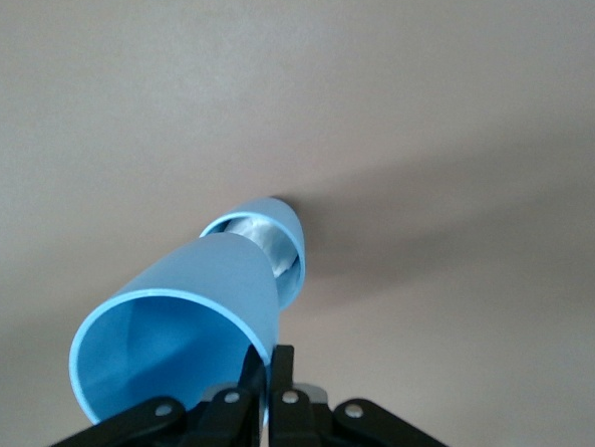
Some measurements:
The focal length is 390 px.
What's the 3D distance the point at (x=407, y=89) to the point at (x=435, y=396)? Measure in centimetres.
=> Straight line: 31.2 centimetres.
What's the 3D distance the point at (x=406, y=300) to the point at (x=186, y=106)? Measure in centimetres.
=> Straight line: 27.5 centimetres.
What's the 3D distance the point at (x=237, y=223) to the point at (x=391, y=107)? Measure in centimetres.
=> Straight line: 16.4 centimetres.
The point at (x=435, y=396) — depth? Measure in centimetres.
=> Estimated at 40.8 centimetres.
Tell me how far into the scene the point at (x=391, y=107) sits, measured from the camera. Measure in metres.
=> Maybe 0.332 metres.
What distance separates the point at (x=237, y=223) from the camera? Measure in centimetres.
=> Around 30.6 centimetres.
